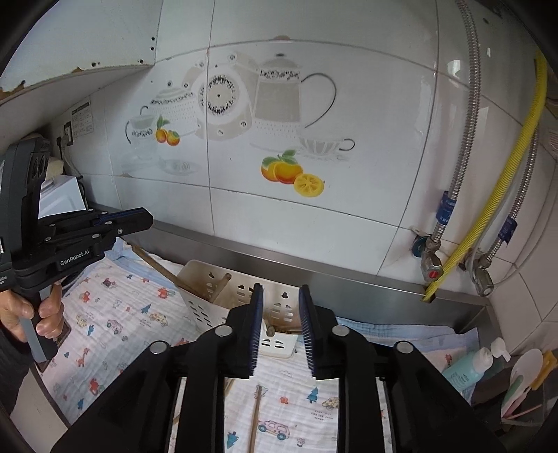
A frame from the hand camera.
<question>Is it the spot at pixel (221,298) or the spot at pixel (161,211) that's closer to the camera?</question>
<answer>the spot at pixel (221,298)</answer>
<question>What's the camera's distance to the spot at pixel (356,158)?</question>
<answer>26.9 cm</answer>
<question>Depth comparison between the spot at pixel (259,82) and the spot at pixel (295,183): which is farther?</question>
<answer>the spot at pixel (295,183)</answer>
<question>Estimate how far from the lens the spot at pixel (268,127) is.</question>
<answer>28.0 cm</answer>
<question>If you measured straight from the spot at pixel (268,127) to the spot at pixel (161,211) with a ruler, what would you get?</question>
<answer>31.6 cm</answer>
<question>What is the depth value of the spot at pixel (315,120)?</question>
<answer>25.6 cm</answer>
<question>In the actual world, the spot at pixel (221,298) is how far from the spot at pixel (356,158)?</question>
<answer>28.6 cm</answer>
